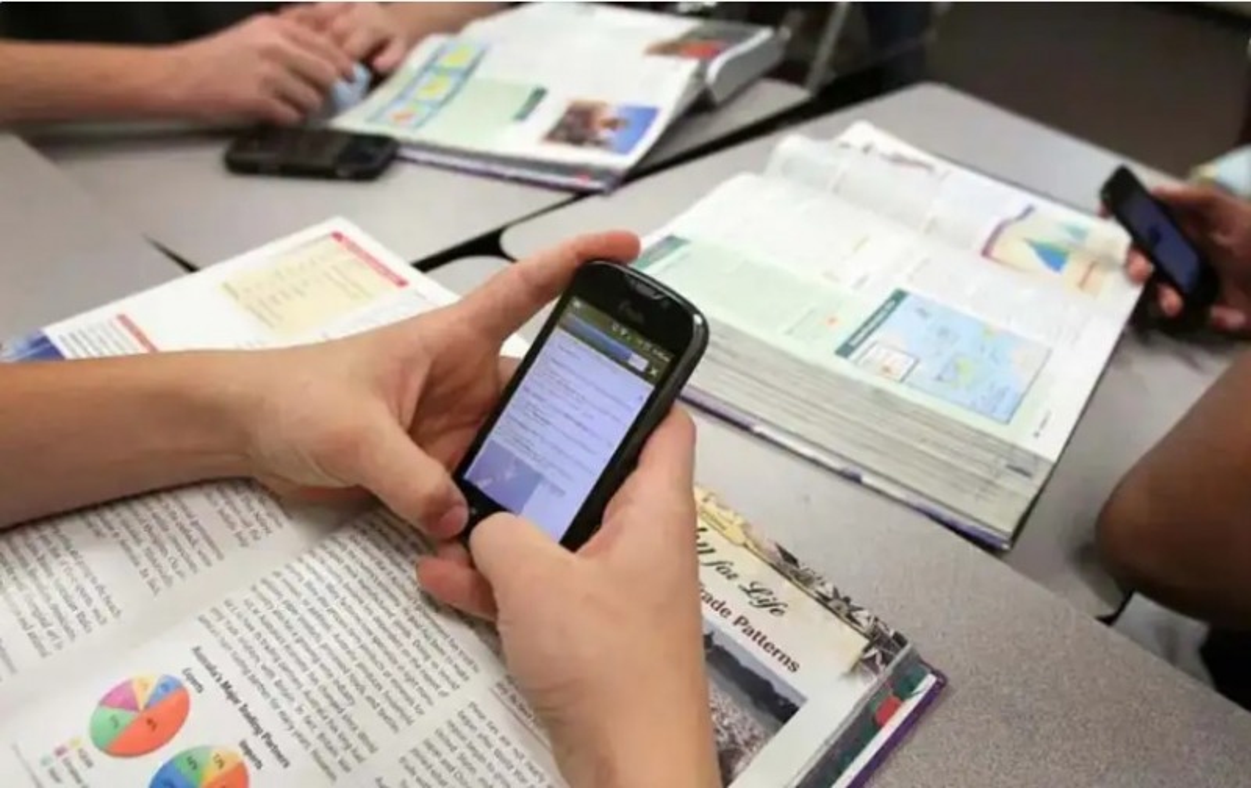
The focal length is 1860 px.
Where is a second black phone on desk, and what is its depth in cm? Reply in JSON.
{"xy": [310, 154], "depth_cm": 108.6}
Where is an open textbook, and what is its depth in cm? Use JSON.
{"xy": [901, 321], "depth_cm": 96.1}
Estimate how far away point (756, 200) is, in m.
1.054
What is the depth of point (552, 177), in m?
1.093
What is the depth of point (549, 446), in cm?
79.4
